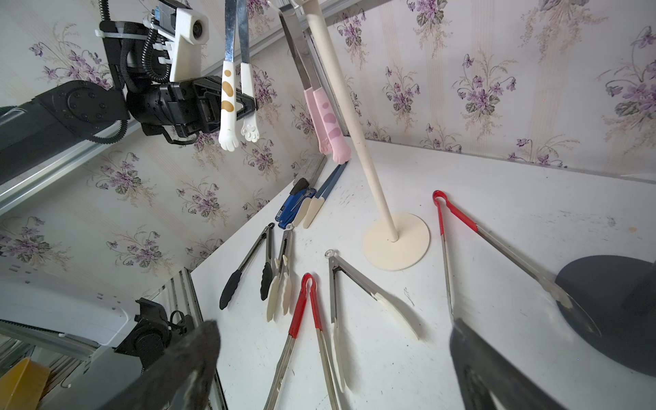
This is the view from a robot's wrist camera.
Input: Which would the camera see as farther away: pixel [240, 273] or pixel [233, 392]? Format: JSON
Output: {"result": "pixel [240, 273]"}
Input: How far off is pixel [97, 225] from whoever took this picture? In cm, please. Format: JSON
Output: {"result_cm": 60.1}
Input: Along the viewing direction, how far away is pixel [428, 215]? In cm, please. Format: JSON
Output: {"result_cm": 50.0}
